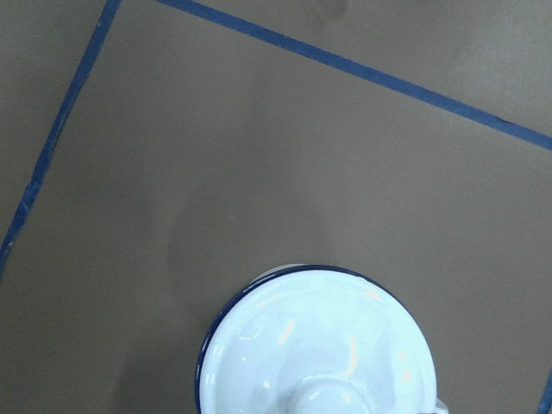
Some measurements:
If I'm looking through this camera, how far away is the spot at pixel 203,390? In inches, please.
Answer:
Looking through the camera, the spot at pixel 203,390 is about 7.3 inches away.
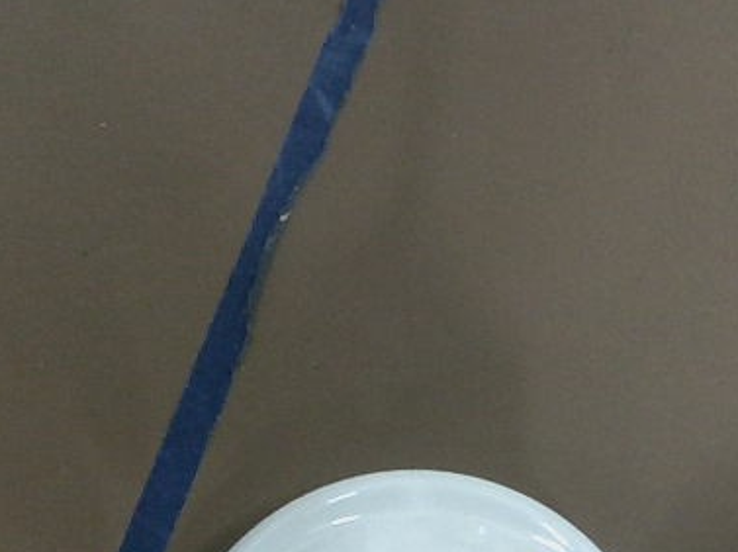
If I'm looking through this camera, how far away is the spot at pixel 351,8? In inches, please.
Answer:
Looking through the camera, the spot at pixel 351,8 is about 8.4 inches away.
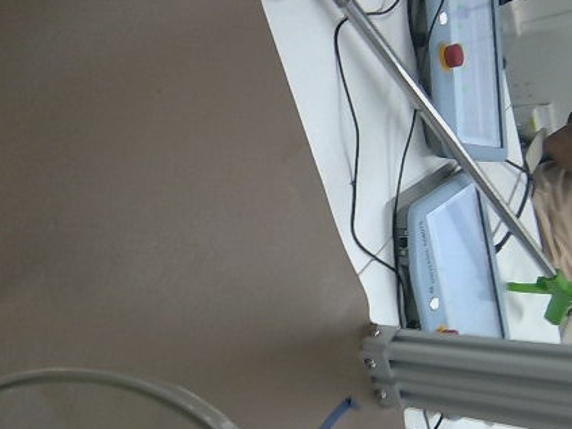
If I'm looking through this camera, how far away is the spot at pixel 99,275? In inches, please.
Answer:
Looking through the camera, the spot at pixel 99,275 is about 12.8 inches away.
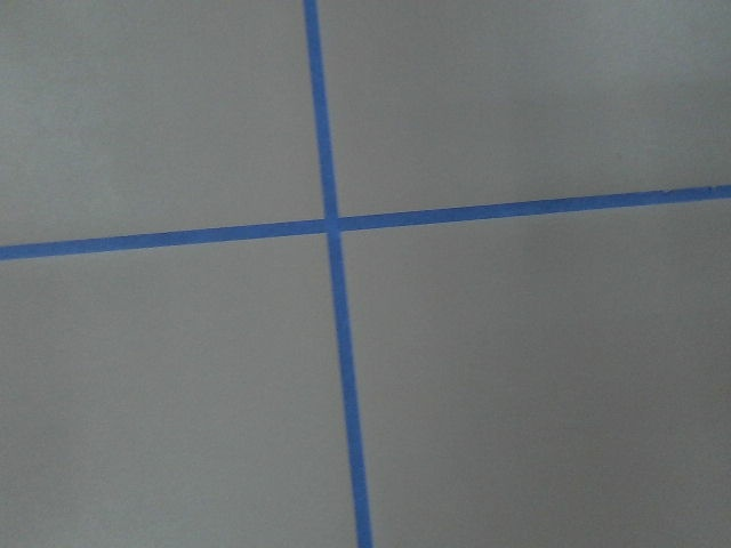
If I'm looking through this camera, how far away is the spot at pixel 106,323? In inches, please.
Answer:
Looking through the camera, the spot at pixel 106,323 is about 14.3 inches away.
